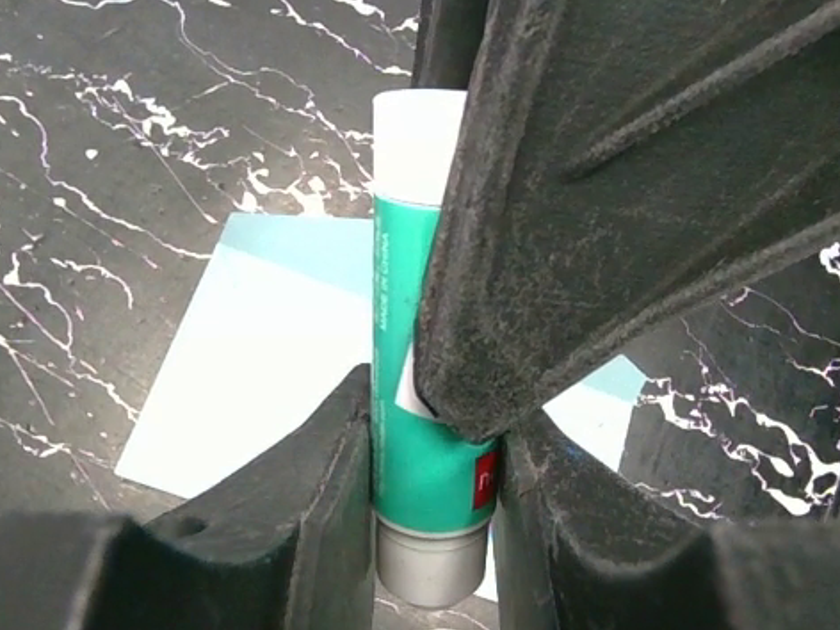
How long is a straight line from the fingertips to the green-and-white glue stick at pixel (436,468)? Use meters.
0.045 m, roughly.
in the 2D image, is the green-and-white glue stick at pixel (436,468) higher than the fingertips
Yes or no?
No.
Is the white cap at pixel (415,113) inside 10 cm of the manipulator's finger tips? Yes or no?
Yes.
